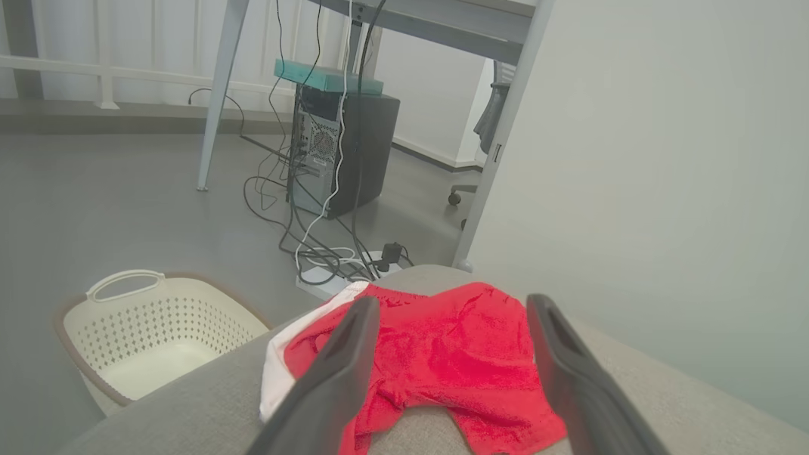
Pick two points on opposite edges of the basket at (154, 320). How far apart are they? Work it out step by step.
Actual size: about 24.7 cm
Endpoints: (74, 363), (218, 287)
Apparent size = sqrt((218 - 74)^2 + (363 - 287)^2) = 163 px
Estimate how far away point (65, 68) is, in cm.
135.8
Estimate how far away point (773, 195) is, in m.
0.564
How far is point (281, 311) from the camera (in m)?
0.924
